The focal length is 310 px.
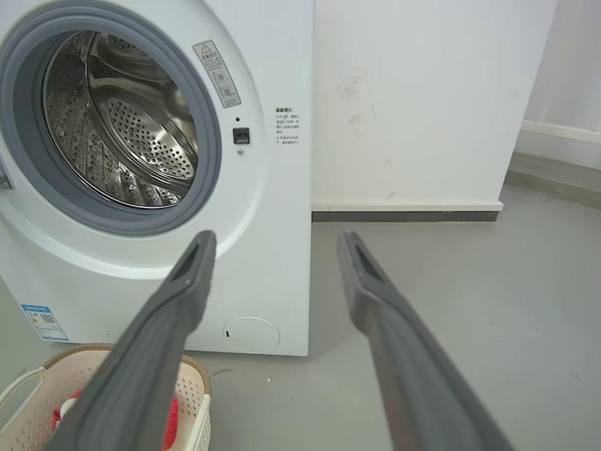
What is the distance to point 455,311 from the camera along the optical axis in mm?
802

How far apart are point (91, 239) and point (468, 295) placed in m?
0.889

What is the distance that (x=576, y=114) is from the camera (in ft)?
4.349

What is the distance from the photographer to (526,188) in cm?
138.0

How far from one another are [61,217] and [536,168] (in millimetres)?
1728

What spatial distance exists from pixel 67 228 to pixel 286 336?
452mm

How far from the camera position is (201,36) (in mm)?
360

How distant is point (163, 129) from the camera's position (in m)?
0.792

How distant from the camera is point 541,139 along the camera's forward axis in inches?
57.07

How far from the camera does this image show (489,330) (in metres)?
0.753

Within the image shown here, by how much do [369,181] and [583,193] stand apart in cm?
88.7

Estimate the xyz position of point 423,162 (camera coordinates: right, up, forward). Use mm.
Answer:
(397, 206, 1046)

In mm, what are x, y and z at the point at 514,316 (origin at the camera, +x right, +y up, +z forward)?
(515, -218, 786)

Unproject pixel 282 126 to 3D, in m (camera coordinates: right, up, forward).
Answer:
(-0.024, 0.129, 0.400)

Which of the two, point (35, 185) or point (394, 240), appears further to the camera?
point (394, 240)

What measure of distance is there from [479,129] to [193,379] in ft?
3.402

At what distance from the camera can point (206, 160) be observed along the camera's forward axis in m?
0.441

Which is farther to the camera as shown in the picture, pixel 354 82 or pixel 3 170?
pixel 354 82

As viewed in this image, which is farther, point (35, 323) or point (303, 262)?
point (35, 323)

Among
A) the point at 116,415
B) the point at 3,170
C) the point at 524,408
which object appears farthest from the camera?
the point at 524,408

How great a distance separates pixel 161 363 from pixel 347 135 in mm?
1008

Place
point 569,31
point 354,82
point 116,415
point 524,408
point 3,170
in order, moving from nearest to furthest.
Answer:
point 116,415 < point 3,170 < point 524,408 < point 354,82 < point 569,31

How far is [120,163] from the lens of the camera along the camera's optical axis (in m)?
0.790
